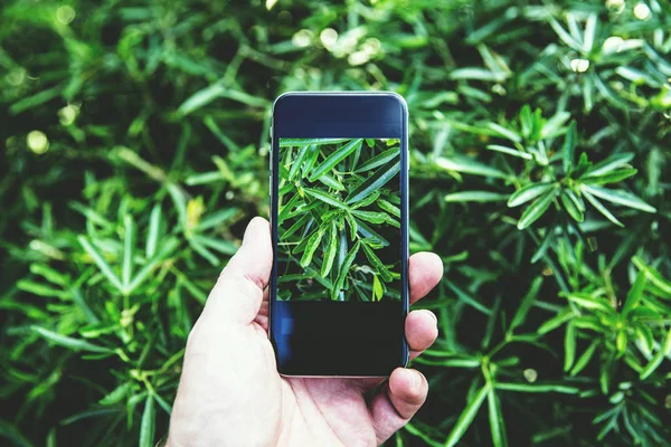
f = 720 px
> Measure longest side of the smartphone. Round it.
0.14 m
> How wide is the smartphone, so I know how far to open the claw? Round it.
0.07 m
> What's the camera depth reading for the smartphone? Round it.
0.35 m
